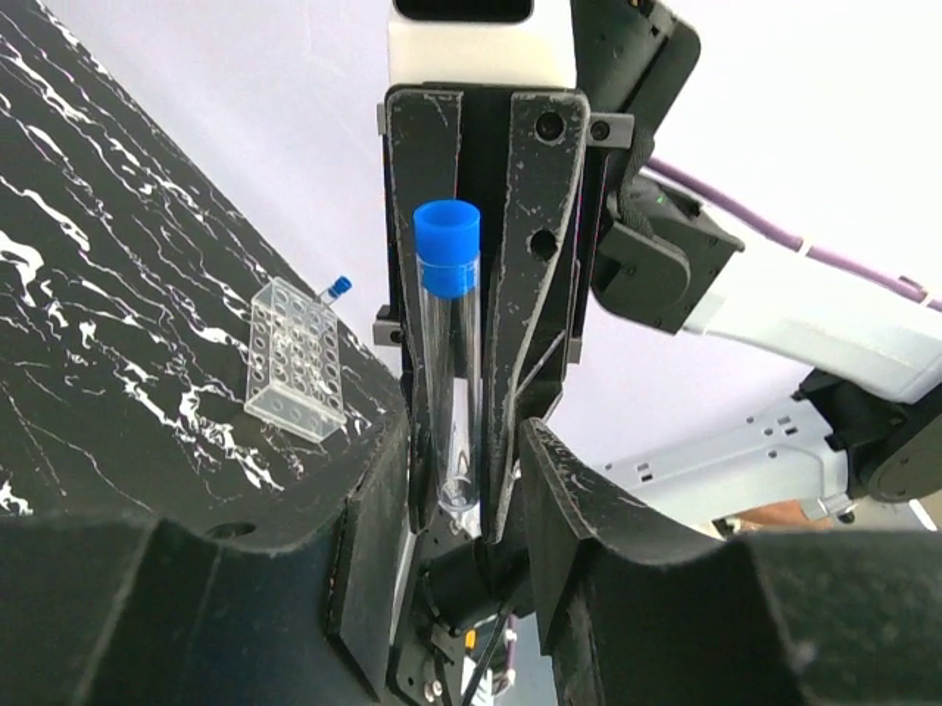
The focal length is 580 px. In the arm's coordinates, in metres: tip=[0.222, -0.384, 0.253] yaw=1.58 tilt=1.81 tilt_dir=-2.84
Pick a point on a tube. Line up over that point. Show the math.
Tube: pixel (451, 369)
Spot straight below the gripper: (465, 432)
Error right in the picture ≈ -0.019 m
Error up in the picture ≈ -0.007 m (as if seen from straight overhead; perspective puts the point's pixel above the landing spot)
Picture right, in the arm's axes = (cos(yaw), sin(yaw)) = (cos(1.58), sin(1.58)) = (-0.009, 1.000)
Picture up, in the arm's axes = (-sin(yaw), cos(yaw)) = (-1.000, -0.009)
Move = error right * picture right + error up * picture up = -0.019 * (-0.009, 1.000) + (-0.007) * (-1.000, -0.009) = (0.007, -0.019) m
Target = tip + move = (0.222, -0.384) + (0.007, -0.019) = (0.229, -0.403) m
Length of the move = sqrt(0.007^2 + (-0.019)^2) = 0.02025 m
Lined up already (within 0.02 m)? 0.02025 >= 0.02, so no
